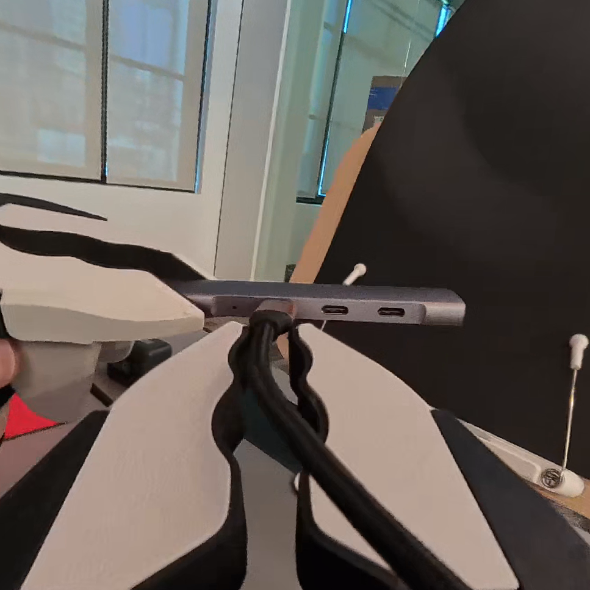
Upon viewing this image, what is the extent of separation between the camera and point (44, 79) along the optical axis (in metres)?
2.77

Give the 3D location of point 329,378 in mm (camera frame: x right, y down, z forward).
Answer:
(7, 19, 103)

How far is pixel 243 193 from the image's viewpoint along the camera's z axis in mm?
3625

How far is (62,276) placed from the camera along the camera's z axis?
142 millimetres

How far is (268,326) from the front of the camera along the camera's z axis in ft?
0.43

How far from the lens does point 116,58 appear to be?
9.975 ft

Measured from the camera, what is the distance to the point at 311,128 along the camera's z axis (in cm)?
444.0

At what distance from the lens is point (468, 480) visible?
3.08 inches

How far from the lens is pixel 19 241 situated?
0.17 meters

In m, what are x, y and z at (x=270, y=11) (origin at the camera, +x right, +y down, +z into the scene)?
(-0.171, -1.746, 3.353)

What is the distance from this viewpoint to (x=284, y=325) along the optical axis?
0.14m

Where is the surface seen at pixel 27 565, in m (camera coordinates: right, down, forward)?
(-0.037, 0.037, 0.062)
